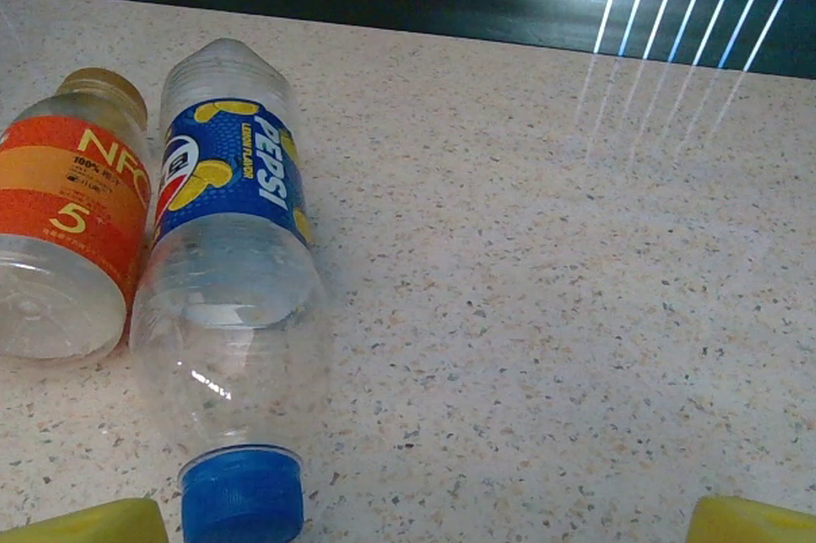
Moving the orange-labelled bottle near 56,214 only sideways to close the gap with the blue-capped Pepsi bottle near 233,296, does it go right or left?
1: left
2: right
2
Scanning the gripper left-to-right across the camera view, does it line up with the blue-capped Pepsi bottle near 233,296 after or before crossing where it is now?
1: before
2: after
1
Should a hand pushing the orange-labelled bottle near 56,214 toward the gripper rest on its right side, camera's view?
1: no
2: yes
1
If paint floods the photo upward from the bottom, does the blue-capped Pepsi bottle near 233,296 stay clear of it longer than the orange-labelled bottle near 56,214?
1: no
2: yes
1
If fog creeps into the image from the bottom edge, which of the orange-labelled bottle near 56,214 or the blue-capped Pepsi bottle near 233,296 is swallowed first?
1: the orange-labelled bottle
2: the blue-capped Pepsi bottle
2
